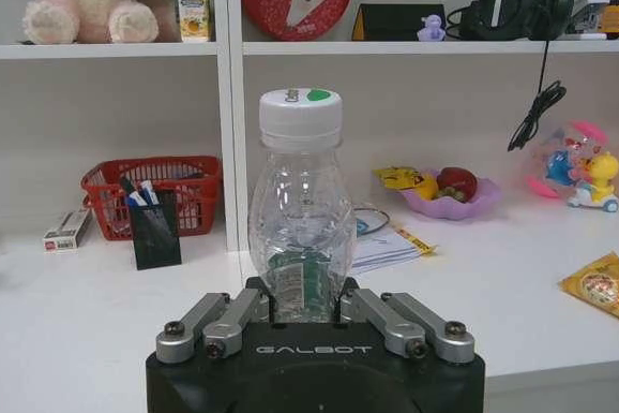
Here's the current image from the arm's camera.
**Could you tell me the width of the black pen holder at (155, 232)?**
7.0 centimetres.

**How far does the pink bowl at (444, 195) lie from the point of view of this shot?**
84.3 centimetres.

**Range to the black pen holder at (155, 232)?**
66.3 centimetres.

